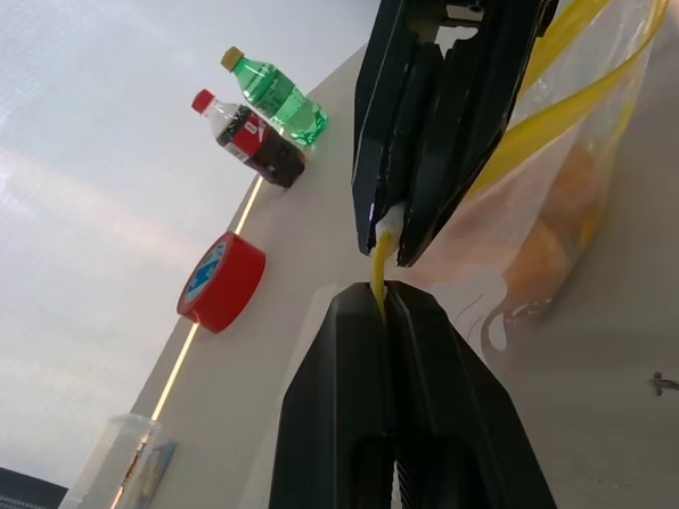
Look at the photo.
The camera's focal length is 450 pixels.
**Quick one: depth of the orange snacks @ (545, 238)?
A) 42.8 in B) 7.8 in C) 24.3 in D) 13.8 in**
B

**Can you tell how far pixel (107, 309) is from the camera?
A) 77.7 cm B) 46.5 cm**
A

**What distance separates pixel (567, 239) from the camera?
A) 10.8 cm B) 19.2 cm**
B

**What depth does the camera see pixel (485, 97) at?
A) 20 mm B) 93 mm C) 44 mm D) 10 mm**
B

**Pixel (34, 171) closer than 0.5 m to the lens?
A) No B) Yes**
A

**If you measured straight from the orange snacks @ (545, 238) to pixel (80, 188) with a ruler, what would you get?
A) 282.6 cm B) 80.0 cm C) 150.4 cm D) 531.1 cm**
B

